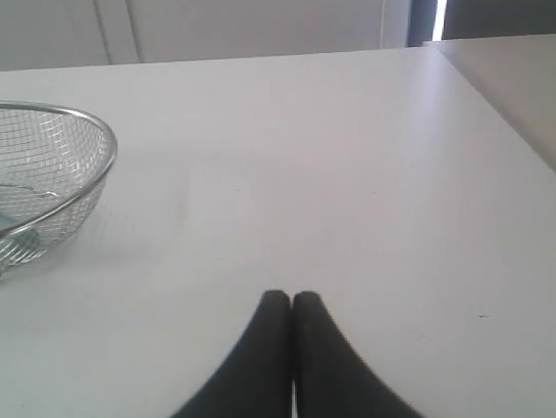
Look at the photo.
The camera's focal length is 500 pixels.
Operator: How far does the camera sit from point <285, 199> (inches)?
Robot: 16.6 inches
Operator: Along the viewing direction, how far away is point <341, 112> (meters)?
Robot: 0.553 meters
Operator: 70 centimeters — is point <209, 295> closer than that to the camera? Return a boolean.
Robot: true
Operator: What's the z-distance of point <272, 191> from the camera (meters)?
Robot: 0.431 meters
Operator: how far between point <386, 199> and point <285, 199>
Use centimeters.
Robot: 8.4 centimeters
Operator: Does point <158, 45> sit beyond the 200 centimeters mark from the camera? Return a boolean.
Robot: false
